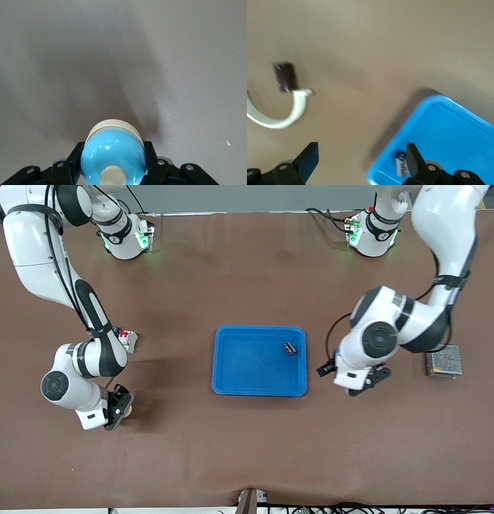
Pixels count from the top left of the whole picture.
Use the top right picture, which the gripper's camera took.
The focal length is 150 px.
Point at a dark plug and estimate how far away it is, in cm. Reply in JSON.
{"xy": [286, 77], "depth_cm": 31.1}
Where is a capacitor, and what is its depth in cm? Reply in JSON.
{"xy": [401, 164], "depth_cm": 32.7}
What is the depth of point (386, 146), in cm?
34.7
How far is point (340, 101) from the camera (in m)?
0.33
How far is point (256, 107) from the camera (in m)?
0.37
